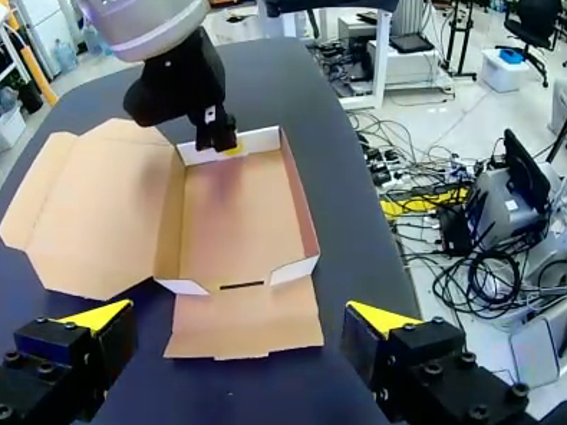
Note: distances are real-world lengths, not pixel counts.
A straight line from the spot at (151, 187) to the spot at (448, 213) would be 111.8 cm long.
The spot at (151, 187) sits 30.8 cm from the camera.
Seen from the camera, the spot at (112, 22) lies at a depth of 16.7 cm.
